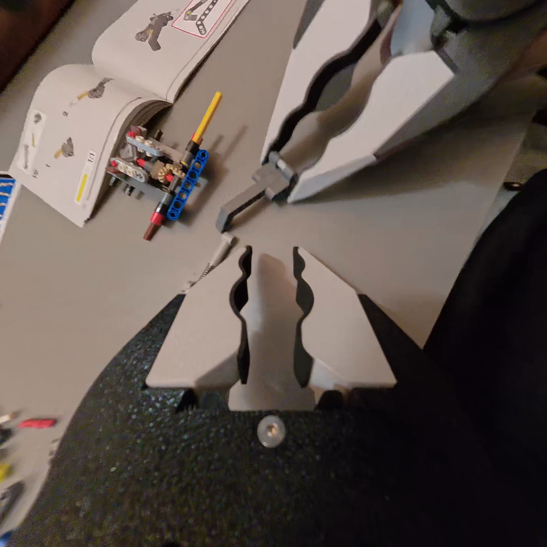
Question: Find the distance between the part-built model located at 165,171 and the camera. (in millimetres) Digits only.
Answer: 176

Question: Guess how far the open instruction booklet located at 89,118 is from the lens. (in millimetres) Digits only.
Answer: 185

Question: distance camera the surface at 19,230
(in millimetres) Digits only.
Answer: 200

